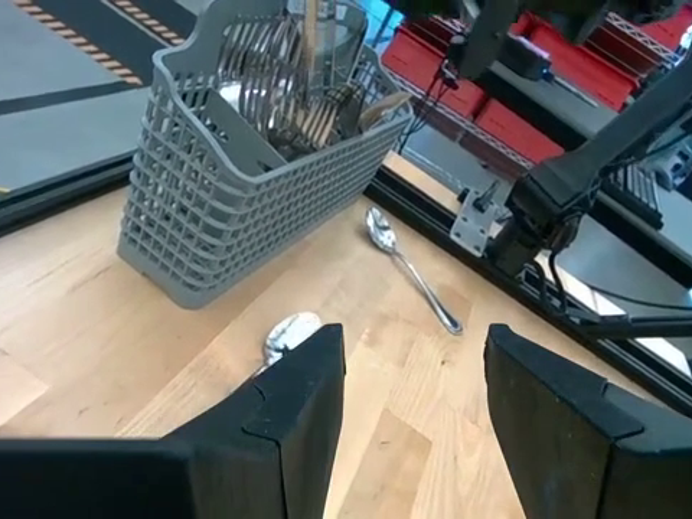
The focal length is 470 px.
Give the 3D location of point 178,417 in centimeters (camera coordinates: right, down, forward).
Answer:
(-10.7, 10.1, 30.4)

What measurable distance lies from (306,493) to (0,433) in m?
0.264

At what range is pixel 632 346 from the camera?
62.1 centimetres

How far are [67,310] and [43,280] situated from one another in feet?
0.097

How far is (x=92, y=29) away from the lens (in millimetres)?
2494

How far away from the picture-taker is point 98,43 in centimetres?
240.2

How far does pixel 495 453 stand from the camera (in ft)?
1.302

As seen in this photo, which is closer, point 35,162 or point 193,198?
point 193,198

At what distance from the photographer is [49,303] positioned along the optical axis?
32.1 centimetres

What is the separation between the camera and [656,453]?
0.161 feet

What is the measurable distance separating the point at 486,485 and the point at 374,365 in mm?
133

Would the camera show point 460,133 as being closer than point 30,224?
No

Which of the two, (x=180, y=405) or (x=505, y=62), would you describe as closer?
(x=180, y=405)

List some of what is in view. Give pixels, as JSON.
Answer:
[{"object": "spoon", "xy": [289, 335]}]

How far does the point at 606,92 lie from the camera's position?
2187 mm

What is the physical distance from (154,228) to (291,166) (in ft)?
0.355

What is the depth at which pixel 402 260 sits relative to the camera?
545 millimetres

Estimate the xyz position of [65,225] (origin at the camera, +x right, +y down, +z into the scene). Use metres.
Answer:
(-0.217, -0.026, 0.373)
